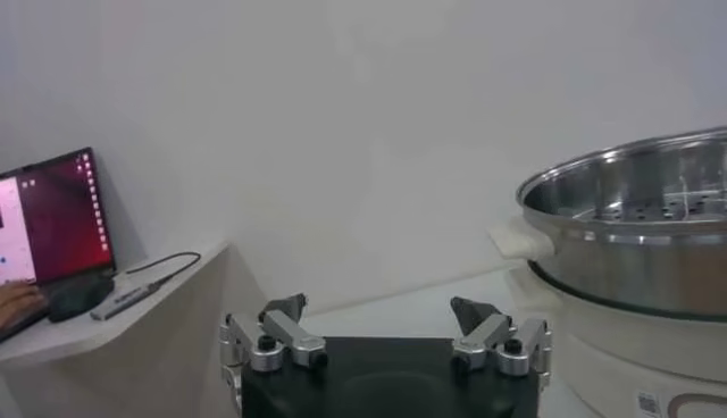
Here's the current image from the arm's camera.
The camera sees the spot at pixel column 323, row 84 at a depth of 26.1 inches.
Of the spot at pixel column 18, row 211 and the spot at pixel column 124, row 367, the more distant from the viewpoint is the spot at pixel column 124, row 367.
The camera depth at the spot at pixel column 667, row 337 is 10.9 inches.
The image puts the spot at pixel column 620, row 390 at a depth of 12.9 inches.
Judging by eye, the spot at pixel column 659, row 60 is 23.4 inches from the camera.
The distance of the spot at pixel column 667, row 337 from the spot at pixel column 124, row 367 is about 39.3 inches.
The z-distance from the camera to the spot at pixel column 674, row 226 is 9.7 inches.
